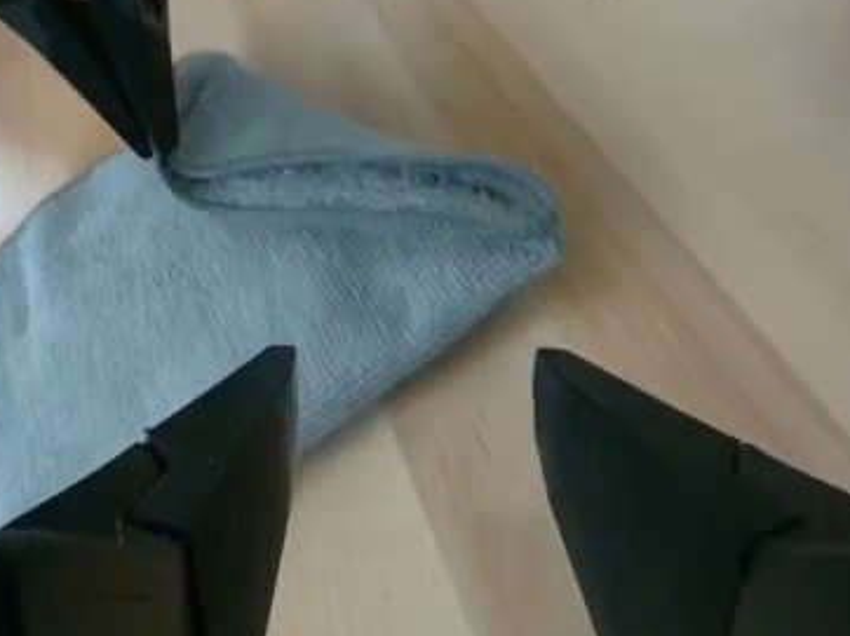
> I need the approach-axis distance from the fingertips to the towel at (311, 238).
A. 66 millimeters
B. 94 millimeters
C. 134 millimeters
B. 94 millimeters
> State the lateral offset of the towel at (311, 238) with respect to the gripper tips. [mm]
left by 20 millimeters
